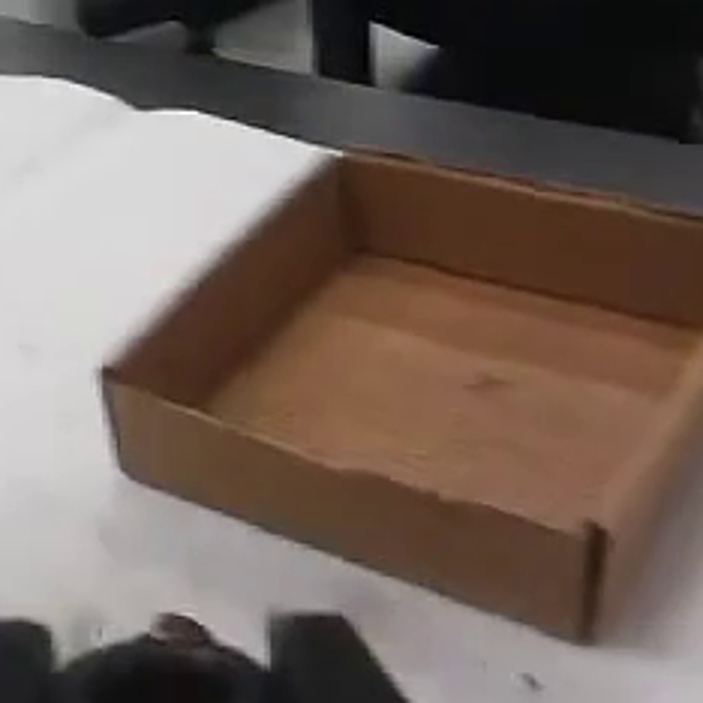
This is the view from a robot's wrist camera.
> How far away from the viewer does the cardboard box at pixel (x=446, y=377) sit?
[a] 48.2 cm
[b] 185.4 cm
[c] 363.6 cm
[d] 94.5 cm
a
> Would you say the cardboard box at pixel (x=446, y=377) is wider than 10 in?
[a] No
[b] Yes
a
